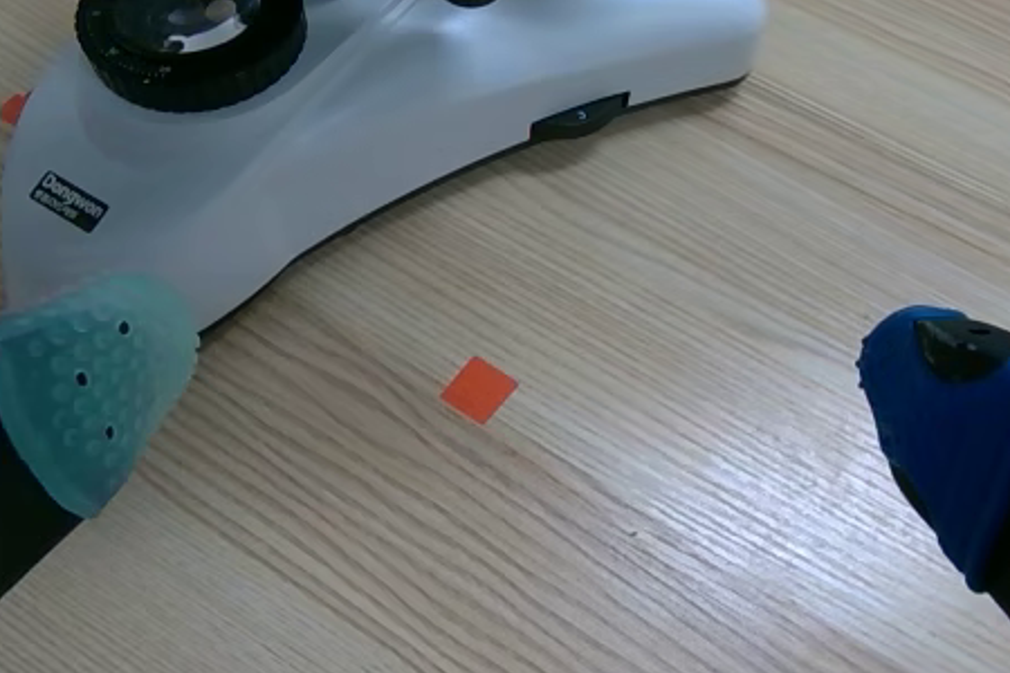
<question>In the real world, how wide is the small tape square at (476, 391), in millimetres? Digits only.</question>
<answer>19</answer>
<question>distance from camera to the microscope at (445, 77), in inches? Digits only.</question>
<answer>12</answer>
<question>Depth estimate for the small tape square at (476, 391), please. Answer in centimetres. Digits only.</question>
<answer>30</answer>
